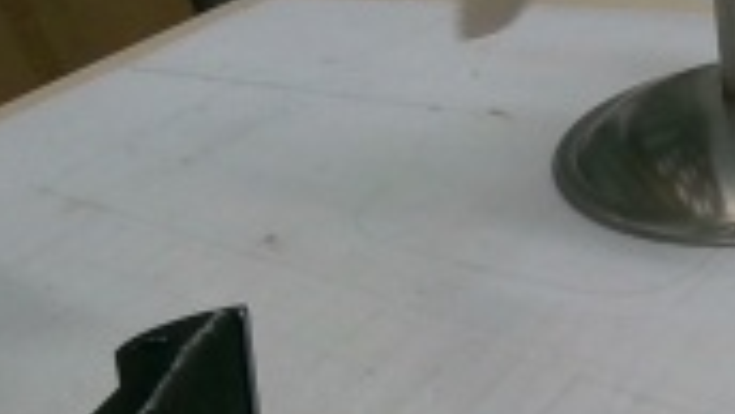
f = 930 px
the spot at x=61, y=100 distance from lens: 0.606 m
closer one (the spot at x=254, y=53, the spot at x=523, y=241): The spot at x=523, y=241
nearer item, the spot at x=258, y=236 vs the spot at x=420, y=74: The spot at x=258, y=236
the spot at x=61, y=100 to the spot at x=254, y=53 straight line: 0.119 m
